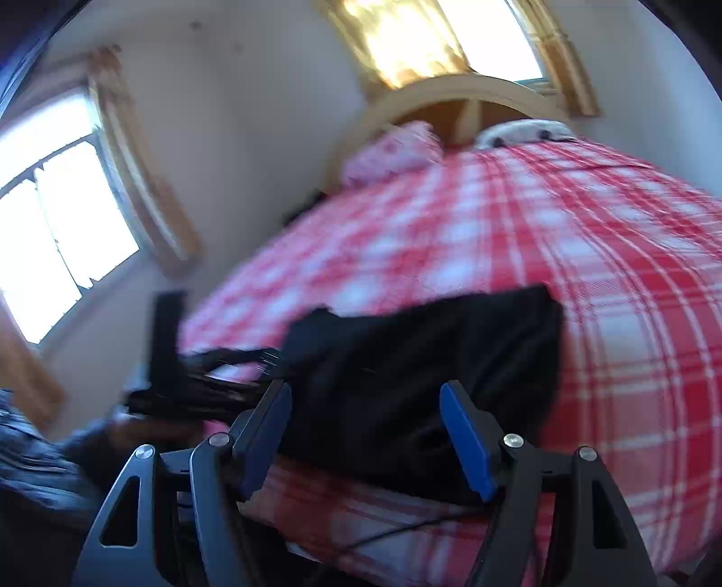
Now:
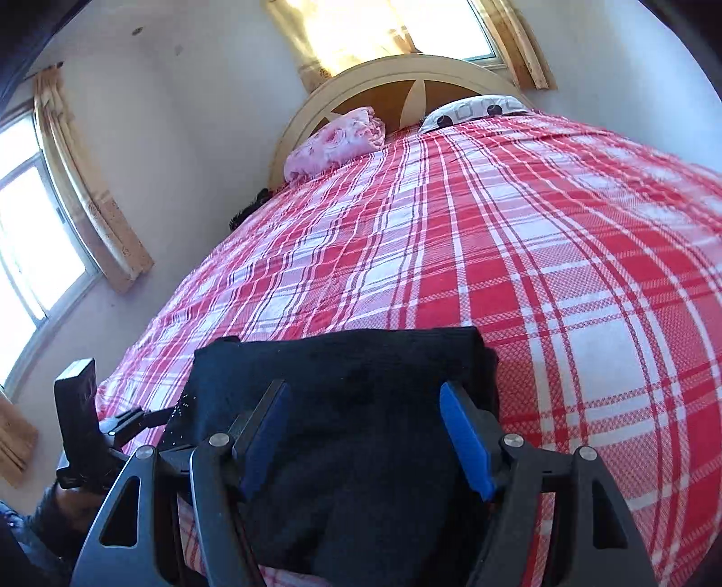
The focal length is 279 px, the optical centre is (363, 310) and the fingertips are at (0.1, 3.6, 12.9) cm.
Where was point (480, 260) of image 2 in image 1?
[531, 271]
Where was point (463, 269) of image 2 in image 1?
[517, 278]
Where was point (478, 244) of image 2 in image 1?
[530, 259]
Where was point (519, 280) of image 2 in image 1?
[561, 284]
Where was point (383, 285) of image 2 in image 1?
[448, 287]
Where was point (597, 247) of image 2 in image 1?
[624, 265]
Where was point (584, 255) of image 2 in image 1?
[613, 270]
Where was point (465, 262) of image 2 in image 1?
[518, 272]
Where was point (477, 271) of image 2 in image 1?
[528, 279]
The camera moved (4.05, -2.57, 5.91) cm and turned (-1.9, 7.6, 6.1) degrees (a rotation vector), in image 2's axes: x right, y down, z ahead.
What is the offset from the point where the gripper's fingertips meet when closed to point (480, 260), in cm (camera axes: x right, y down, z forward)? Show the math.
Same point in image 1: (531, 271)
Lens distortion: too large to triangulate
Depth by eye: about 22.1 cm
Right of the camera: about 10.0 cm
Down from the camera: about -4.3 cm
Offset = (right, down, depth) - fingertips = (10.0, -4.3, 22.1) - (0.1, 3.6, 12.9) = (9.9, -7.9, 9.2) cm
Between the fingers? no
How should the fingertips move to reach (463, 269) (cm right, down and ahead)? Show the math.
Same point in image 1: (517, 278)
Lens distortion: too large to triangulate
Depth by eye: about 22.1 cm
Right of the camera: about 8.3 cm
Down from the camera: about -3.4 cm
Offset = (right, down, depth) - fingertips = (8.3, -3.4, 22.1) - (0.1, 3.6, 12.9) = (8.2, -7.0, 9.2) cm
Between the fingers? no
